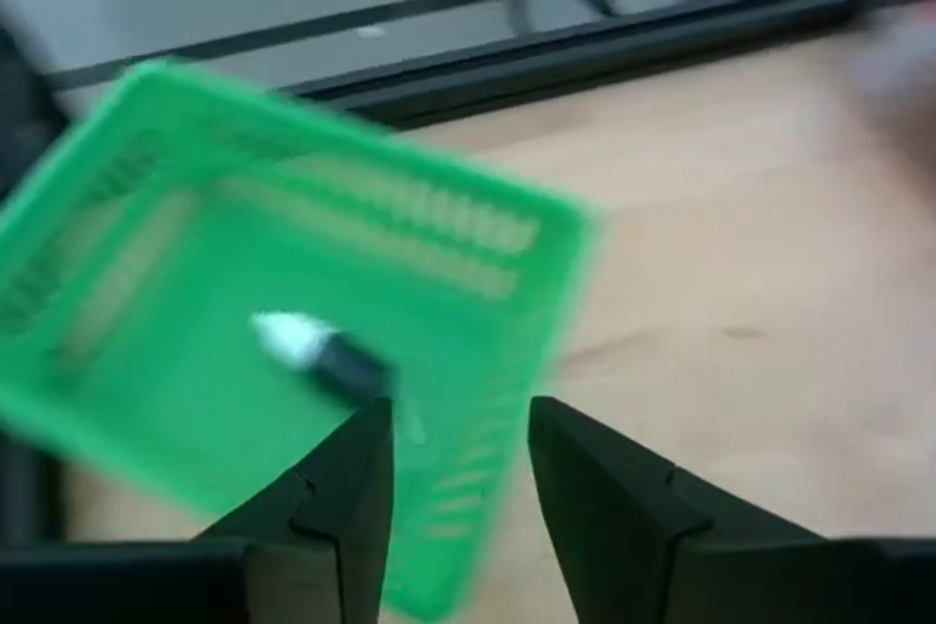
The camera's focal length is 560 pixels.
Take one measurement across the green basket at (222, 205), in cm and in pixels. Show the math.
Actual size ≈ 11.5 cm
Edge pixels: (165, 491), (338, 115)
Size in the image = √((338 - 165)² + (491 - 115)²) = 414 px
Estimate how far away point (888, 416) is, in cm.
18.5
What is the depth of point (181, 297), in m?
0.20
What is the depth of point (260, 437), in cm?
18.3
